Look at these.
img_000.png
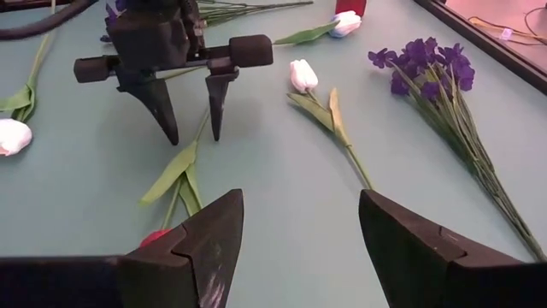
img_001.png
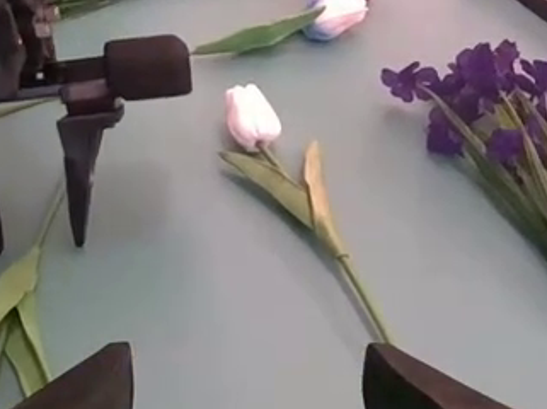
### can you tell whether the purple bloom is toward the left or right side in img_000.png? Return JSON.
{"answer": "right"}

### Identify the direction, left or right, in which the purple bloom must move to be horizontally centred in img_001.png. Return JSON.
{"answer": "left"}

